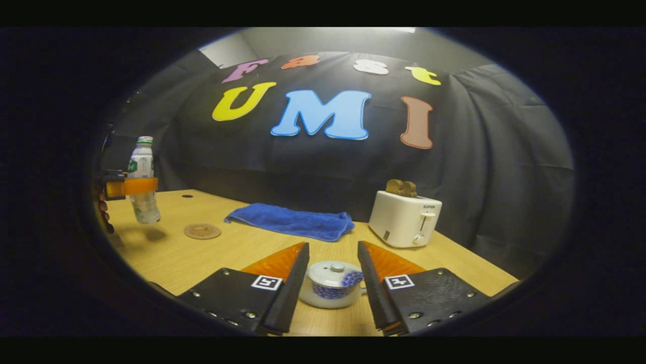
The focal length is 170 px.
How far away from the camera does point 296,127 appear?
1.867 ft

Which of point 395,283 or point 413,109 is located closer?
point 395,283

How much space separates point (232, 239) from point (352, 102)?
638 mm

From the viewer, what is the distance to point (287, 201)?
60.7cm

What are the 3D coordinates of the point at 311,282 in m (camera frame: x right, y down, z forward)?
(-0.014, 0.113, 0.137)

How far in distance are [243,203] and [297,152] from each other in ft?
1.111

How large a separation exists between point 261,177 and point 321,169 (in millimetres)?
250

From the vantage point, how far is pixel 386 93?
52.3 centimetres

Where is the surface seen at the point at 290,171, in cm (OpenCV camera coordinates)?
(-12.6, -6.2, 58.5)

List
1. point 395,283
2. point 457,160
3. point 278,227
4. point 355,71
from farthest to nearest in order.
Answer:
point 355,71
point 457,160
point 278,227
point 395,283

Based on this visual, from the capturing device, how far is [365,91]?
537 millimetres

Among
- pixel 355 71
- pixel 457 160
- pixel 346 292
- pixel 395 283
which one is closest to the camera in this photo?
pixel 395 283

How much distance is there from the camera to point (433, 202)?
304mm

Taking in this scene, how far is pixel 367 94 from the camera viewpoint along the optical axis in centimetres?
53.4

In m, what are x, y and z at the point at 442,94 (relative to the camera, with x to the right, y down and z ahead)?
(0.574, -0.502, 0.483)

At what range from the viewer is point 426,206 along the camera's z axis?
0.305m

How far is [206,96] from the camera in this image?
1.934 ft

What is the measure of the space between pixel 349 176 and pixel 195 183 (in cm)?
71.3

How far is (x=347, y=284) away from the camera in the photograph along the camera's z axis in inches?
5.04

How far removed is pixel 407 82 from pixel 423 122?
0.838 ft

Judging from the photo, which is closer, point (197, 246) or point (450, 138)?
point (197, 246)

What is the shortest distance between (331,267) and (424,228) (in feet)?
0.933

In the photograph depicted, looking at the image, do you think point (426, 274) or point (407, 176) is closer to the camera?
point (426, 274)
